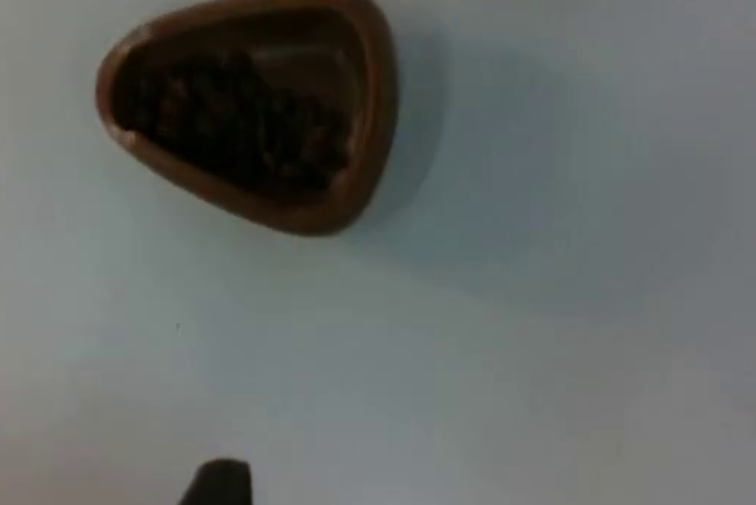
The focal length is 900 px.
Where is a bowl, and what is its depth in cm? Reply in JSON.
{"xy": [316, 42], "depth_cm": 28.8}
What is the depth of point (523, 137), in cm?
29.5
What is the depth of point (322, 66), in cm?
29.1
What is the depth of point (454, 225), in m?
0.296
